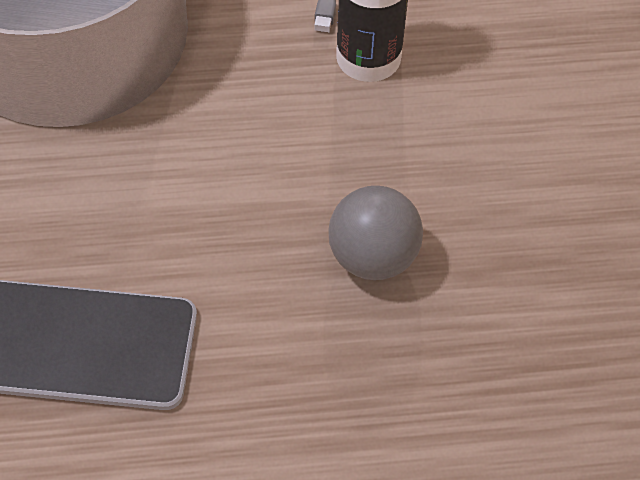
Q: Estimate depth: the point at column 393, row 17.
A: 78.3 cm
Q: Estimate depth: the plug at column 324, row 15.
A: 85.0 cm
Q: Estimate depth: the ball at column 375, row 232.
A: 71.1 cm
